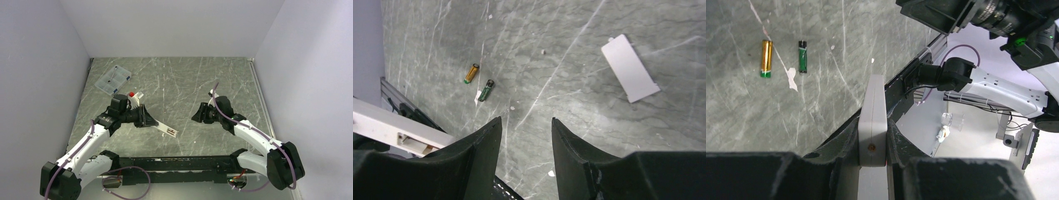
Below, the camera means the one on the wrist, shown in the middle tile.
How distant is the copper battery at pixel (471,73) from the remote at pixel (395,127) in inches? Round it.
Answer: Straight line: 5 in.
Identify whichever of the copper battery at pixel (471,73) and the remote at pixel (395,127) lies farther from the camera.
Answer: That would be the copper battery.
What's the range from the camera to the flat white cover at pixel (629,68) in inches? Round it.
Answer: Approximately 7 in.
